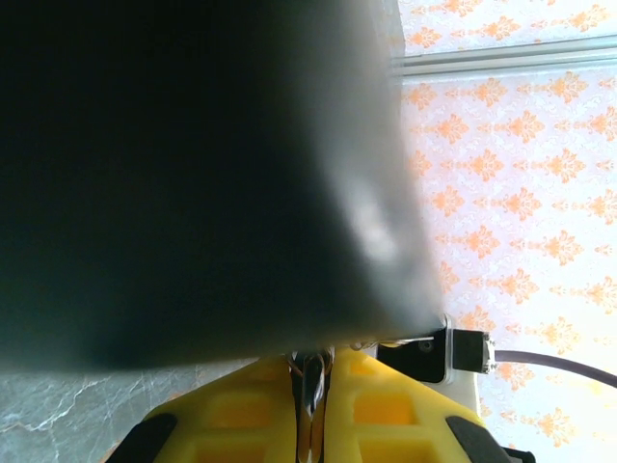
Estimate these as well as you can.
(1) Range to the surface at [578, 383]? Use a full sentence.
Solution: The image puts the surface at [578, 383] at a depth of 23.2 inches.
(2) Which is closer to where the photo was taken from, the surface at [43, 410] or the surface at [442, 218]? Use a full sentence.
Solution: Measured from the camera, the closer of the surface at [43, 410] and the surface at [442, 218] is the surface at [43, 410].
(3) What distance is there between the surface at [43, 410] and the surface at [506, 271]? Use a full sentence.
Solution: distance from the surface at [43, 410] to the surface at [506, 271] is roughly 27.1 inches
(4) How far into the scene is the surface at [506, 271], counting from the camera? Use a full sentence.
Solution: From the viewpoint of this photo, the surface at [506, 271] is 25.6 inches away.
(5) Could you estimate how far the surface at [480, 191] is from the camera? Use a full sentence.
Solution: The depth of the surface at [480, 191] is 27.0 inches.
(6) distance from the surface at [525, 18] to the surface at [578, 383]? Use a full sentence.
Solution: The Euclidean distance from the surface at [525, 18] to the surface at [578, 383] measures 23.2 inches.
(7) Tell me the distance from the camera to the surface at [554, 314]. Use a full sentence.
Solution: The depth at the surface at [554, 314] is 24.2 inches.
